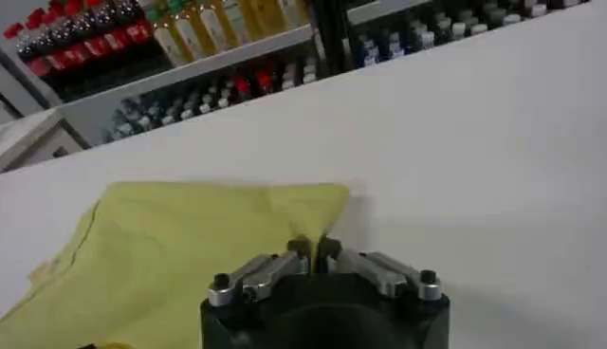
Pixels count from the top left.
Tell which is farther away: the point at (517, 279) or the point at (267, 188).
The point at (267, 188)
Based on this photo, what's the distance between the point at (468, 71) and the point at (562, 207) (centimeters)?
19.7cm
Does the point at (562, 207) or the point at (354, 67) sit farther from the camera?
The point at (354, 67)
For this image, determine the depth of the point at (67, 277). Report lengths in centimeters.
28.2cm
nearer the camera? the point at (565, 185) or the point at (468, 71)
The point at (565, 185)
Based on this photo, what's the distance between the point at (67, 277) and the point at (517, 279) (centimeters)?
35.3cm
